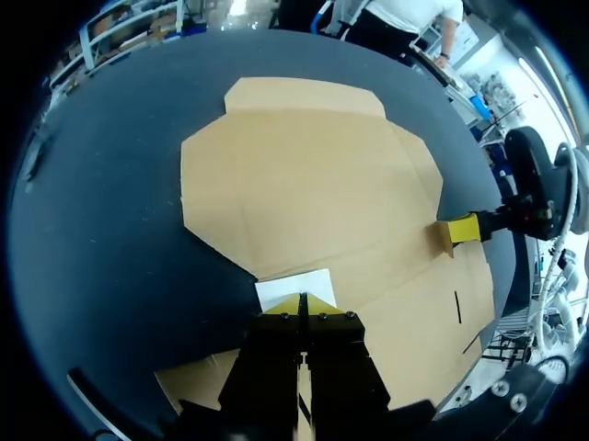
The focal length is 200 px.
Give the depth of pixel (416, 157) relative to the camera. [cm] Answer in JSON. -> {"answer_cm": 19}
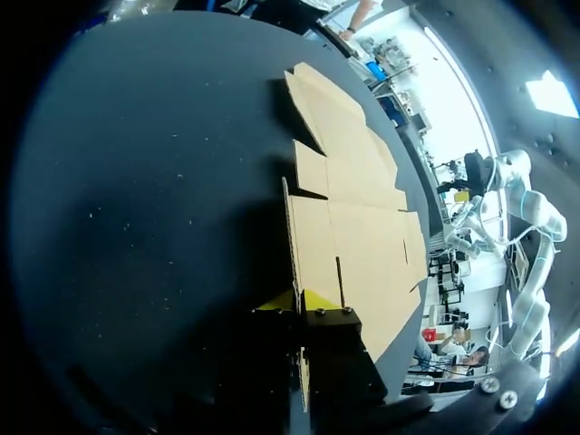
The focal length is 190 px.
Give the depth of pixel (240, 140) relative to the camera. [cm] Answer in JSON. -> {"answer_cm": 12}
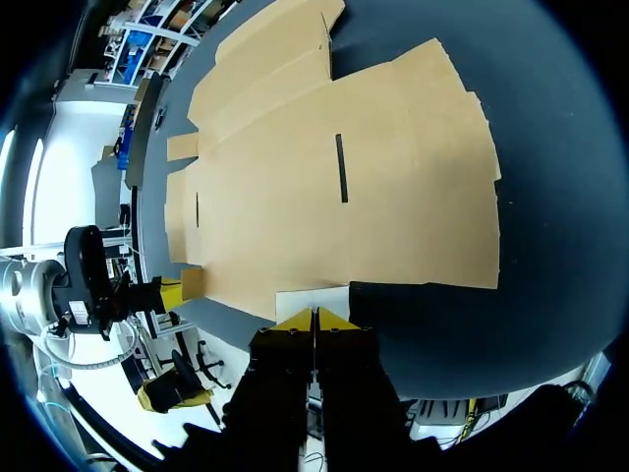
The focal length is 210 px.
Give the depth of pixel (384, 339) relative to the camera. [cm] Answer in JSON. -> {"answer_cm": 11}
